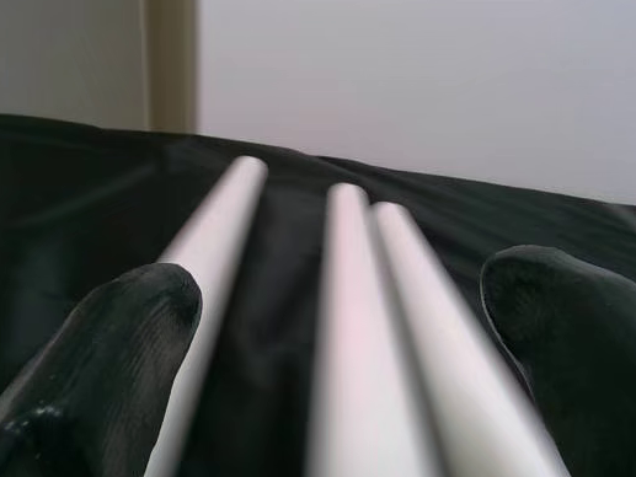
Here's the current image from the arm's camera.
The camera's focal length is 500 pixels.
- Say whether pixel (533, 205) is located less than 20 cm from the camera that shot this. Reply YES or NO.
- NO
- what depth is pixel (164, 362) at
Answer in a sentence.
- Along the camera's viewing axis, pixel (164, 362) is 7.8 cm out.
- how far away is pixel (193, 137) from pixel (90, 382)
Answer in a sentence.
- distance from pixel (90, 382) to pixel (193, 137) is roughly 50.2 cm
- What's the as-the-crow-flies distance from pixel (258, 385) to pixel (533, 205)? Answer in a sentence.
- In the real scene, pixel (258, 385) and pixel (533, 205) are separated by 33.7 cm, point to point.
